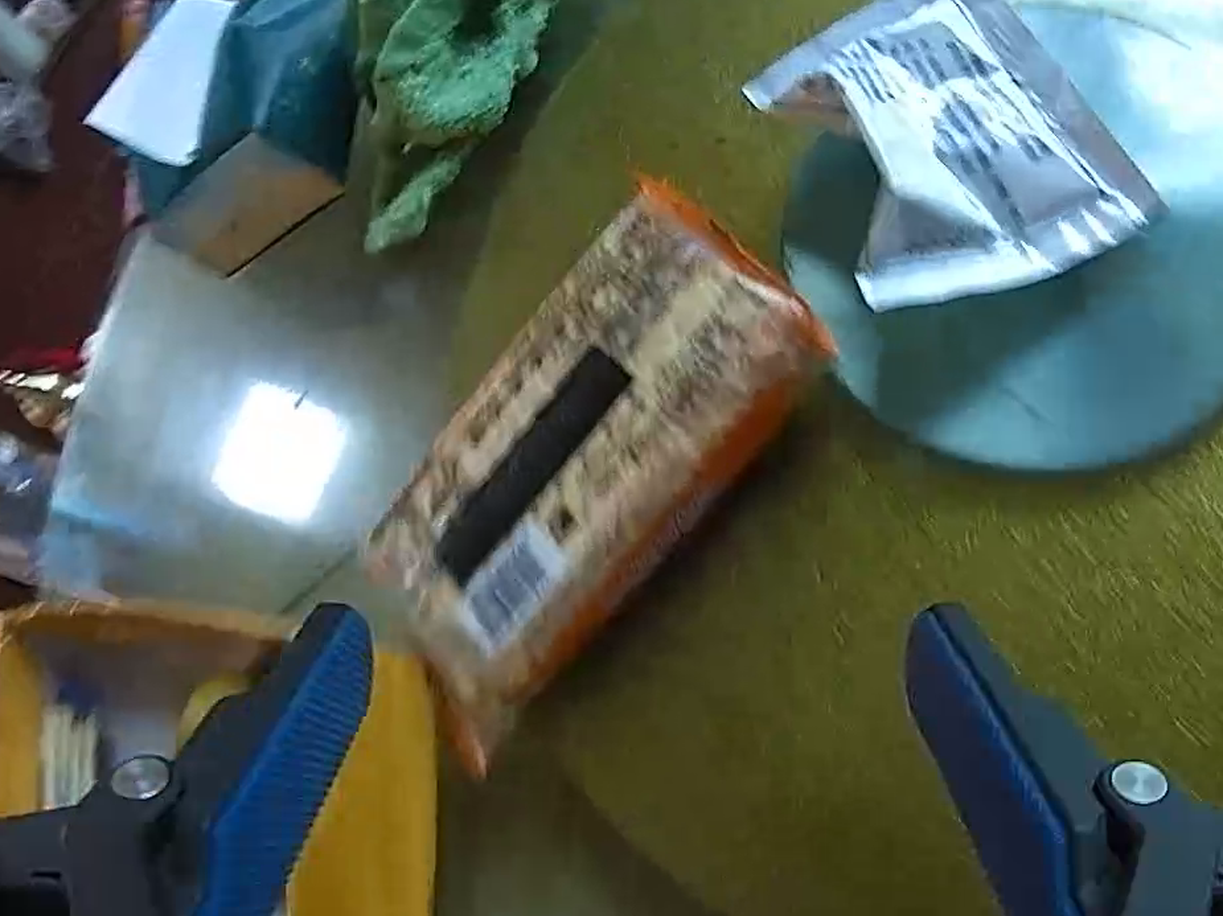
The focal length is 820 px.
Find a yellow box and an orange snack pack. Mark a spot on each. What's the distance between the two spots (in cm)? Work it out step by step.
Yellow box: pixel (378, 869), depth ~ 14.6 cm
Orange snack pack: pixel (603, 446), depth ~ 16.4 cm
Gap in the image plane ~ 10.2 cm
Depth gap = 16.4 - 14.6 = 1.8 cm
Distance = sqrt(gap in the image plane**2 + depth gap**2) = sqrt(10.2**2 + 1.8**2) = 10.4 cm
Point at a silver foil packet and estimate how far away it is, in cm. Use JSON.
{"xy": [960, 155], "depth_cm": 15.4}
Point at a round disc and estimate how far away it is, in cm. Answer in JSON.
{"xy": [1145, 380], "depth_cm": 13.6}
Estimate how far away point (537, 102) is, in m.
0.258
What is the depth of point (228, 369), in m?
0.304
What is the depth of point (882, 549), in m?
0.156
